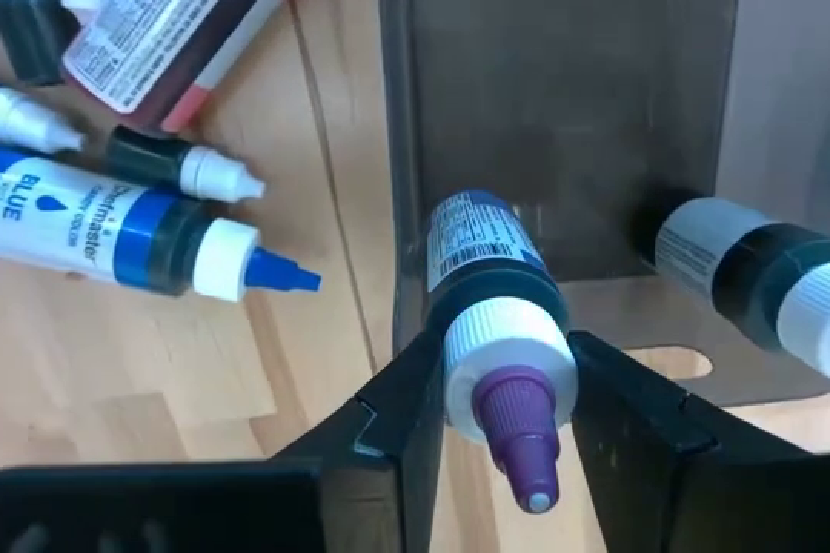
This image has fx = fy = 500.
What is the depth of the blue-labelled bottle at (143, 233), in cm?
16.7
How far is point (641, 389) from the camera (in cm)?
7.7
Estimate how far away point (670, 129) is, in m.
0.195
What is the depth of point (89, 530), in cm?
3.6
